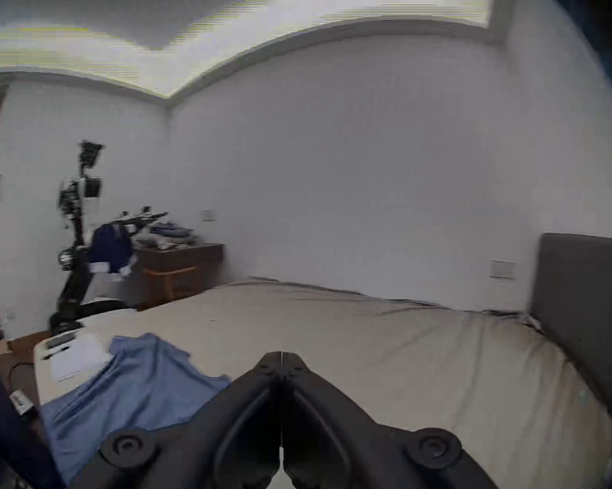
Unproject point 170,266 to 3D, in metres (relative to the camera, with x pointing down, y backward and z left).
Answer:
(0.140, -1.327, 0.920)

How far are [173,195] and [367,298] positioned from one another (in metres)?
2.11

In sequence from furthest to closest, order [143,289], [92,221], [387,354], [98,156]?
[143,289] → [98,156] → [92,221] → [387,354]

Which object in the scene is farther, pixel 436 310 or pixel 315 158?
pixel 315 158

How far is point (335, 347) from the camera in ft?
2.39

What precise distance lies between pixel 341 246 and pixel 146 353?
1180 millimetres

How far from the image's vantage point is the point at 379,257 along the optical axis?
1298 millimetres

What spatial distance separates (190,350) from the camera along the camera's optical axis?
0.62 m

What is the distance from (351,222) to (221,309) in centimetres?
90.1

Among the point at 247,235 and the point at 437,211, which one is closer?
the point at 437,211

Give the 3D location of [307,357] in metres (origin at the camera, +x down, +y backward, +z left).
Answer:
(0.364, -0.662, -0.011)

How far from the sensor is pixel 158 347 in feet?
1.95

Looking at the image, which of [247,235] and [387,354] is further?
[247,235]

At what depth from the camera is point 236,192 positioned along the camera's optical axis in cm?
169.6

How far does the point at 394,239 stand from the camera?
1256mm

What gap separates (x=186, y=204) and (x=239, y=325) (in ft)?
5.30

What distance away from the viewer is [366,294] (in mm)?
1344

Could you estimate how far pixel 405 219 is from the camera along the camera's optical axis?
1.22 meters

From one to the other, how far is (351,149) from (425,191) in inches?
20.13

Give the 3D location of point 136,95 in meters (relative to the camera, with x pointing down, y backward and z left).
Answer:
(-1.667, -1.564, 1.732)

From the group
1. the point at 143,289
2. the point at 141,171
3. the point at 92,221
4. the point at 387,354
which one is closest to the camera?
the point at 387,354

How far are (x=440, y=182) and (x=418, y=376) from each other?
103.7cm

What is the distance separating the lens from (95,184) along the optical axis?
2.847 ft
